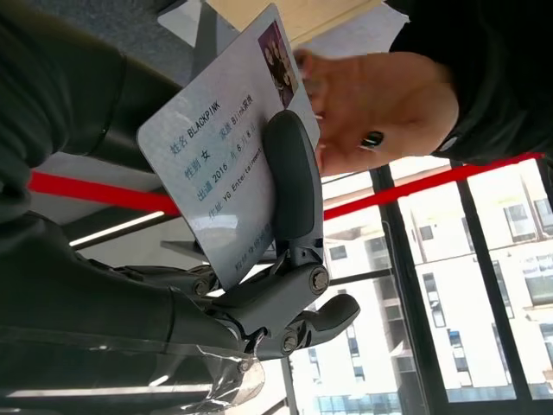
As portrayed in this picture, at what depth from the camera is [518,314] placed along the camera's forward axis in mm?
2767

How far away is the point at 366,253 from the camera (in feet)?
11.31

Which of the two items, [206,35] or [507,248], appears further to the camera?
[507,248]

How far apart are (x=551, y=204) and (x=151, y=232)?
128.53 inches

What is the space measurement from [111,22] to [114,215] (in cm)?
228.4

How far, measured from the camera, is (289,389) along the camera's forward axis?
3.58 metres

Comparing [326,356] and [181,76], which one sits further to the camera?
[326,356]

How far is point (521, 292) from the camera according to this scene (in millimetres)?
2777

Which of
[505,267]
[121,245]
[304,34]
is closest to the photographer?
[304,34]

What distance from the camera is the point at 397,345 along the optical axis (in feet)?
10.43

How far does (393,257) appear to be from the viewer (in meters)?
3.24

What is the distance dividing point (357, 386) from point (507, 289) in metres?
1.53

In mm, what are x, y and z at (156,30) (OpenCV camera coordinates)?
(-483, -716, 1527)

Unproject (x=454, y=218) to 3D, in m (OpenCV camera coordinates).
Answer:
(1.525, 0.093, 3.110)

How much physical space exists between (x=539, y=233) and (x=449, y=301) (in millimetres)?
868

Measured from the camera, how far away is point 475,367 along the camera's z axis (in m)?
2.86

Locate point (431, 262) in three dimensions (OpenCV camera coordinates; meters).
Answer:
(1.337, 0.473, 3.141)

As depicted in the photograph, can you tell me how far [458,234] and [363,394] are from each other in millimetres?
1642

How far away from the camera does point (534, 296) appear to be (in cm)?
273.1

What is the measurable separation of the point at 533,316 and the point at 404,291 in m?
0.95

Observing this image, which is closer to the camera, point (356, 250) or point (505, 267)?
point (505, 267)

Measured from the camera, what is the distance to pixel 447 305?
3030 millimetres

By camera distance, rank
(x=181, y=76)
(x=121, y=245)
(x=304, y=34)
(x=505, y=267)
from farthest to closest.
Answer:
(x=121, y=245), (x=505, y=267), (x=181, y=76), (x=304, y=34)
